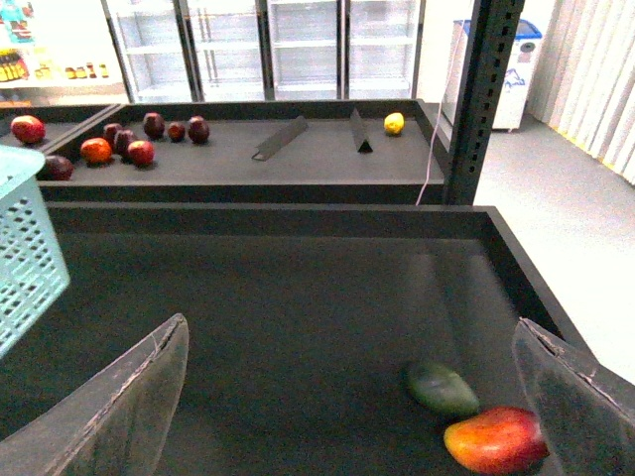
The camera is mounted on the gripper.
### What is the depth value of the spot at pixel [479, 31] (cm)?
About 66.6 centimetres.

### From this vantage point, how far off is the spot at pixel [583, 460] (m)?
Close to 0.077 metres.

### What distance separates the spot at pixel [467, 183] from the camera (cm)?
81.0 centimetres or so.

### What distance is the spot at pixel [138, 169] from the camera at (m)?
I'd estimate 1.188 metres.

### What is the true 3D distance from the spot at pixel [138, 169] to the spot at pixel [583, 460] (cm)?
That's roughly 128.7 centimetres.

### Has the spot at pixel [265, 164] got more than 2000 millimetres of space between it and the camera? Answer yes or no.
no

